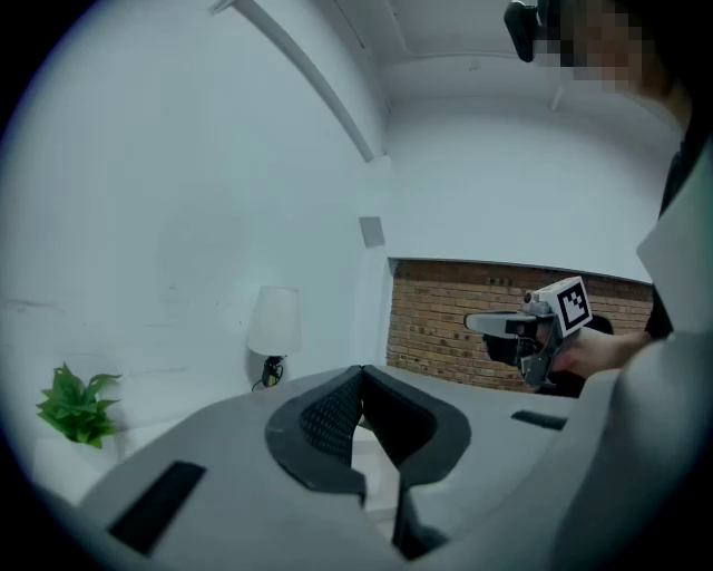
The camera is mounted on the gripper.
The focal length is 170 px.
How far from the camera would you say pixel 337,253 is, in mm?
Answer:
908 mm.
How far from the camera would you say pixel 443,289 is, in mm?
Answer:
1169 mm.
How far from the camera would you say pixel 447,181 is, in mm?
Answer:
1038 mm.
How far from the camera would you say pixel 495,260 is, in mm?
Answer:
900 mm.
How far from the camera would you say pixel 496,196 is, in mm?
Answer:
895 mm.
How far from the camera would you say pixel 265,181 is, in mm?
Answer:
479 mm.
